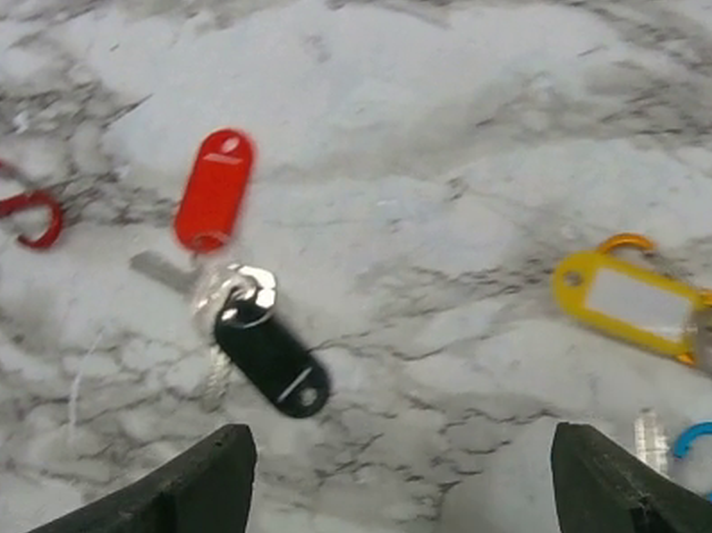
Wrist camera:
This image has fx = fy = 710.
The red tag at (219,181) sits 25 centimetres from the camera.
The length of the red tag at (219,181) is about 5 centimetres.
